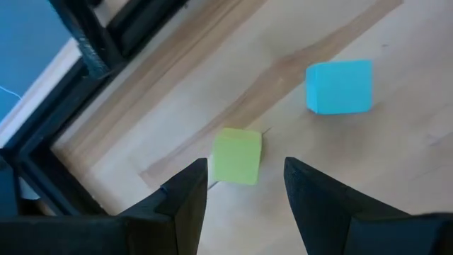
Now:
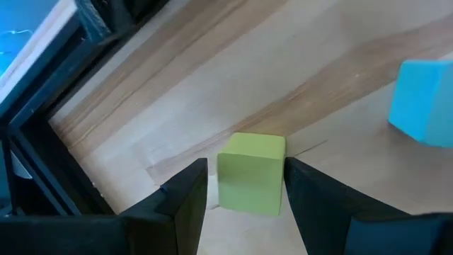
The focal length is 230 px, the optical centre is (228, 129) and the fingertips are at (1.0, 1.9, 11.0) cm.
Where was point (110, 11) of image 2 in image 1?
[107, 54]
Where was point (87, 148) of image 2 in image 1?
[86, 166]
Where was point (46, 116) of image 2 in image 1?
[49, 144]
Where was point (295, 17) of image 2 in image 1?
[237, 43]
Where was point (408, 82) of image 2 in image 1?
[311, 80]
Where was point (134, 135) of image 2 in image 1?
[127, 147]
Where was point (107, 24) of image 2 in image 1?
[105, 63]
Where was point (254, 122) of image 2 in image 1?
[220, 121]
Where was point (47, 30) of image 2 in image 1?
[50, 75]
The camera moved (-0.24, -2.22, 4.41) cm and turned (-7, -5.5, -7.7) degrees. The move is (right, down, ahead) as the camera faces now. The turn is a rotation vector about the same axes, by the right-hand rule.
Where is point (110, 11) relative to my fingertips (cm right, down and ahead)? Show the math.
Match in image 1: (107, 54)
Lens distortion: small
Without the rotation = (107, 54) rotated by (7, 5.5, 7.7) degrees = (141, 11)
Disparity in x = 141 − 110 = 31 px
Pixels from centre = 141 − 228 = -87 px
Depth = (focal length × move right − pixels from centre × move ahead) ÷ disparity = (230 × (-0.24) − (-87) × 4.41) ÷ 31 = (-55.2 − (-383.67)) ÷ 31 = 328.47 ÷ 31 = 10.6 cm
Right of the camera = (x − centre x) × depth ÷ focal length = (110 − 228) × 10.6 ÷ 230 = -5.4 cm
Down from the camera = (y − centre y) × depth ÷ focal length = (11 − 129) × 10.6 ÷ 230 = -5.4 cm
Offset = (right, down, depth) − fingertips = (-5.4, -5.4, 10.6) − (1.0, 1.9, 11.0) = (-6.4, -7.3, -0.4) cm
Between the fingers? no
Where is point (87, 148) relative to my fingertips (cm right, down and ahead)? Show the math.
Match in image 1: (86, 166)
Lens distortion: small
Without the rotation = (86, 166) rotated by (7, 5.5, 7.7) degrees = (114, 120)
Disparity in y = 120 − 148 = -28 px
Pixels from centre = 120 − 129 = -9 px
Depth = (focal length × move down − pixels from centre × move ahead) ÷ disparity = (230 × (-2.22) − (-9) × 4.41) ÷ (-28) = (-510.6 − (-39.69)) ÷ (-28) = -470.91 ÷ (-28) = 16.8 cm
Right of the camera = (x − centre x) × depth ÷ focal length = (87 − 228) × 16.8 ÷ 230 = -10.3 cm
Down from the camera = (y − centre y) × depth ÷ focal length = (148 − 129) × 16.8 ÷ 230 = 1.4 cm
Offset = (right, down, depth) − fingertips = (-10.3, 1.4, 16.8) − (1.0, 1.9, 11.0) = (-11.3, -0.5, 5.8) cm
Between the fingers? no
